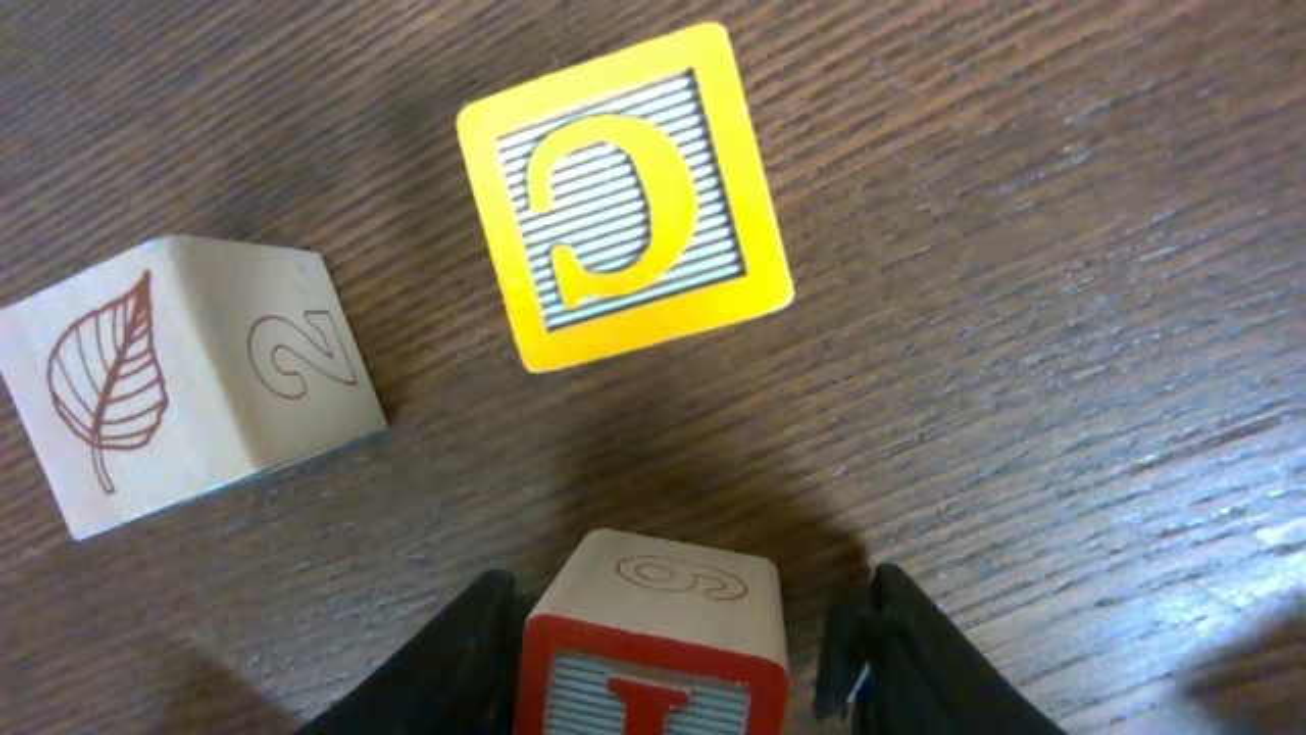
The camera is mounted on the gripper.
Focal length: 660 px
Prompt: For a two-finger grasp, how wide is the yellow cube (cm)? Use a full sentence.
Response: The physical width of the yellow cube comes out to 3.0 cm.

